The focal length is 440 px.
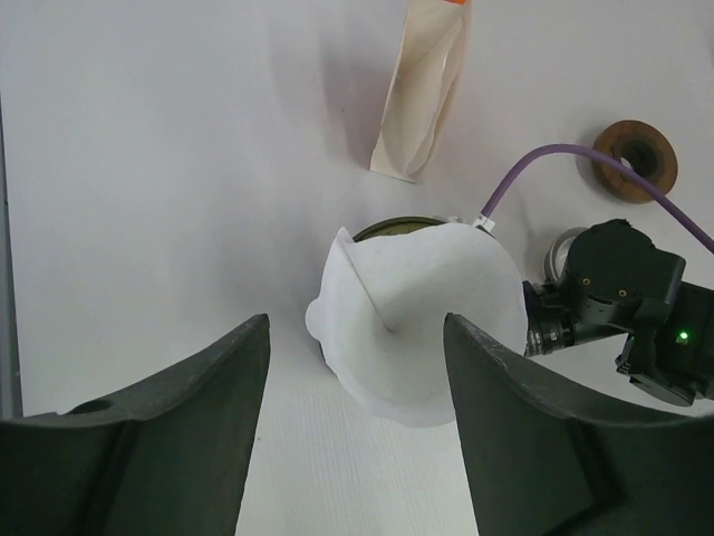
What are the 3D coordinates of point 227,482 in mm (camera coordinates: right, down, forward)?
(-32, 50, 103)

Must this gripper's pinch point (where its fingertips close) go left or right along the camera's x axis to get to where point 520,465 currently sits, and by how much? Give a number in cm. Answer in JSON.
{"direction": "right", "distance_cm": 3.1}

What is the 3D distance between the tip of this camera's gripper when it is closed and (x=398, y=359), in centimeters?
10.2

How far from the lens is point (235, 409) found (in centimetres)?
11.0

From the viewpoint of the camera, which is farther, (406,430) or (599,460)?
(406,430)

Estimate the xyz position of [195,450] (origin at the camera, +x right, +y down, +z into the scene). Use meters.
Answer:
(-0.032, 0.035, 0.084)

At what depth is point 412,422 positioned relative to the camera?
8.14 inches

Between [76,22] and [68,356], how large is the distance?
34.9 centimetres

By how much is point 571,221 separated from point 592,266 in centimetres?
21.1

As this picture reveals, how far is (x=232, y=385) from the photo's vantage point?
107 mm

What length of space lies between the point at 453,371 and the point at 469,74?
471mm

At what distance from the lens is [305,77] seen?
482 millimetres

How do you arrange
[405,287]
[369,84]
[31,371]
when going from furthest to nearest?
[369,84] > [31,371] > [405,287]

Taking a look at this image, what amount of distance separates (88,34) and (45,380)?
14.03 inches

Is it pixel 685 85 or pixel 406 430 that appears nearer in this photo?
pixel 406 430

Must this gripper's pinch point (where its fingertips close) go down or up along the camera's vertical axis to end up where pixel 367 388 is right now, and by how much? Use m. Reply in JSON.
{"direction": "down", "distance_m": 0.040}

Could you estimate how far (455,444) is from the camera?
0.421m

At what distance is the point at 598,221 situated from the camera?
0.494 m

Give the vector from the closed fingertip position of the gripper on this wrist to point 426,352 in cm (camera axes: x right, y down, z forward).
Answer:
(3.9, 2.8, 9.8)

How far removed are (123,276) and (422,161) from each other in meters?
0.314

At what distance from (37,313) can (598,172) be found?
0.591 m

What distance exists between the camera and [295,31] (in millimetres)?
493

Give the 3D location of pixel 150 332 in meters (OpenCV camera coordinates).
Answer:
(-0.197, 0.057, 0.405)

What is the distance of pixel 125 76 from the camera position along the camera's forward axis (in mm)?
454

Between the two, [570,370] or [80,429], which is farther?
[570,370]

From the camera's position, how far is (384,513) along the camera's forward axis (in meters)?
0.400

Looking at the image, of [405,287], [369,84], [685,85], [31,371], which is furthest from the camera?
[685,85]
